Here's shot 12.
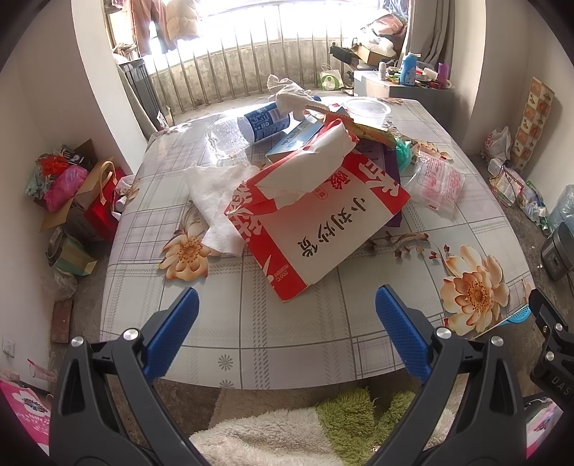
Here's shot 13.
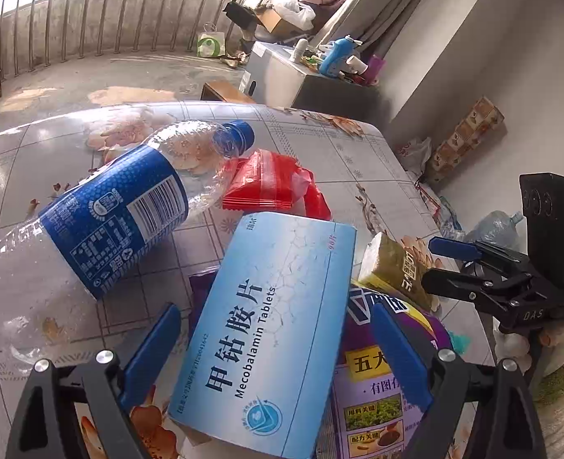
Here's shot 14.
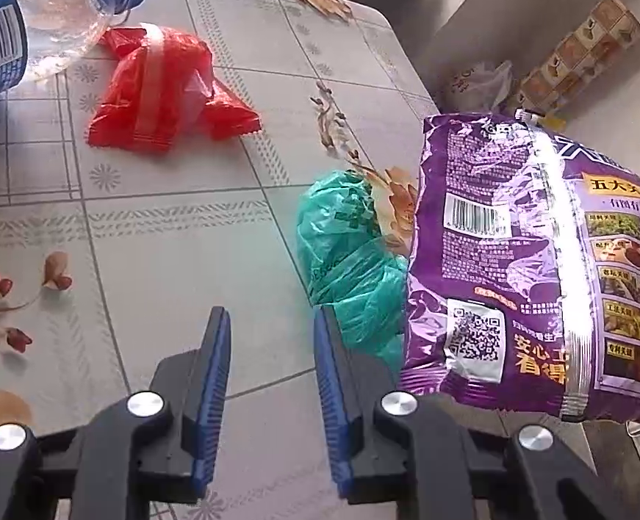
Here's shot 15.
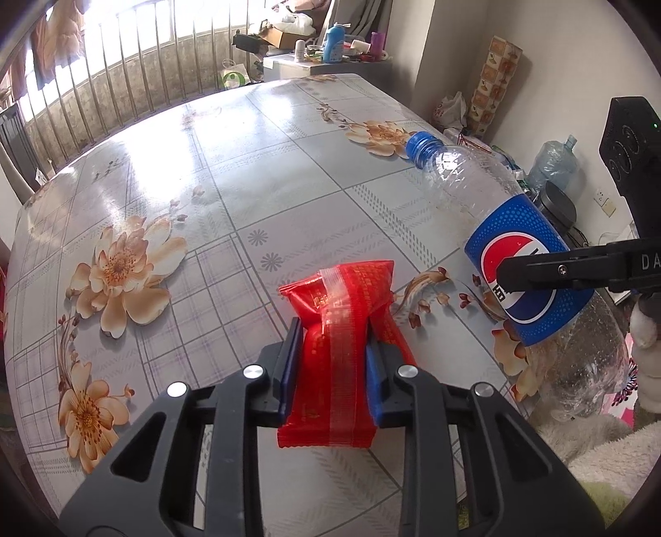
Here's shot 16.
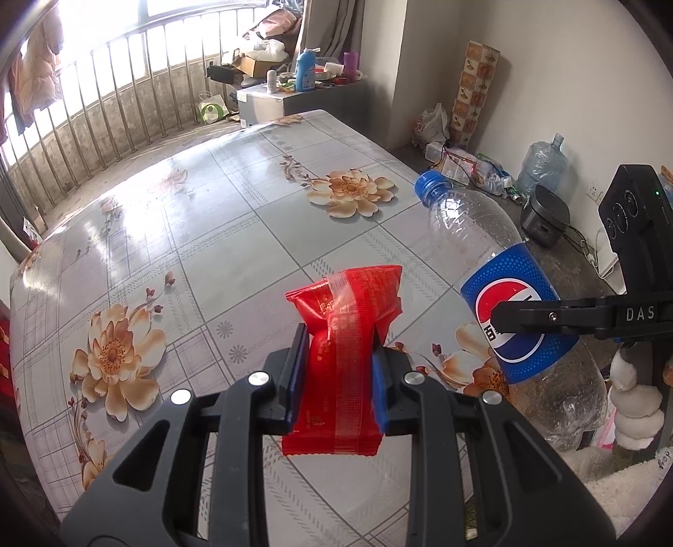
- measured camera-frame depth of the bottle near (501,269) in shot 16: 137 millimeters
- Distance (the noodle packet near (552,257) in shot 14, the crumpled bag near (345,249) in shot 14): 93 millimeters
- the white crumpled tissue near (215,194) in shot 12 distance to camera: 280 millimeters
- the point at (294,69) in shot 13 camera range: 778 millimeters
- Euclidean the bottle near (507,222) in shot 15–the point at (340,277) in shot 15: 99 millimeters
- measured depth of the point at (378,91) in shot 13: 1097 millimeters
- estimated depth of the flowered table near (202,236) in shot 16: 245 millimeters
